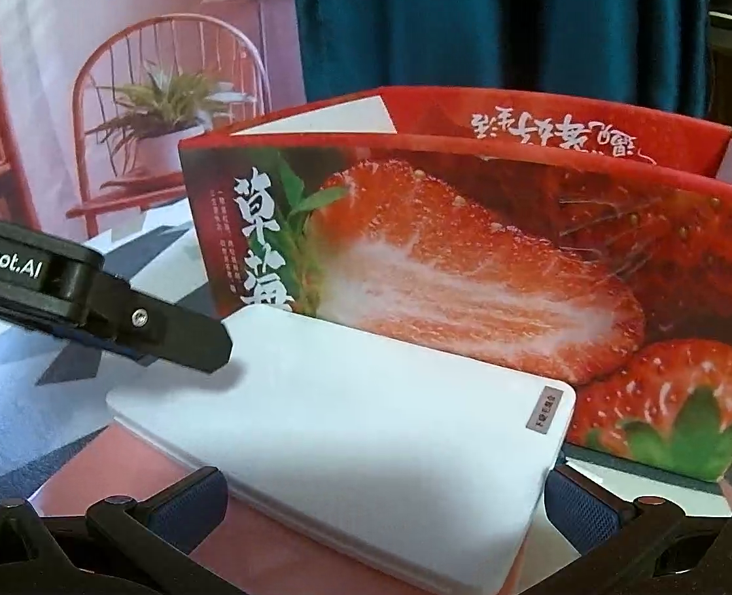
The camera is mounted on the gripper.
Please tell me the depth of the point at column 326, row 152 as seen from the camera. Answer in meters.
approx. 0.202 m
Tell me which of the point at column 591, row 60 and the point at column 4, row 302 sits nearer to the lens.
the point at column 4, row 302
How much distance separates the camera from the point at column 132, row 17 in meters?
approx. 0.761 m
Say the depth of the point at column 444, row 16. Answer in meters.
approx. 0.450 m
